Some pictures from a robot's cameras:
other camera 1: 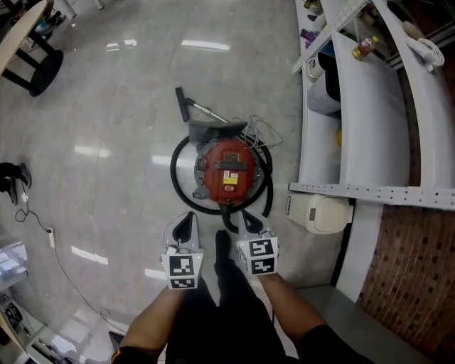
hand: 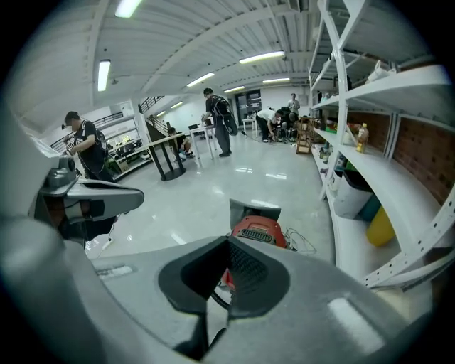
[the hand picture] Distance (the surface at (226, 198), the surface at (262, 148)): 197 cm
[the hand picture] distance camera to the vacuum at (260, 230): 36 cm
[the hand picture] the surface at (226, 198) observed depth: 123 cm
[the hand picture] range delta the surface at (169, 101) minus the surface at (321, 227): 381 cm
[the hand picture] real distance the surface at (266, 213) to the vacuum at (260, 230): 15 cm
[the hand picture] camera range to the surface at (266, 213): 49 cm
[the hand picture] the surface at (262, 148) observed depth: 263 cm
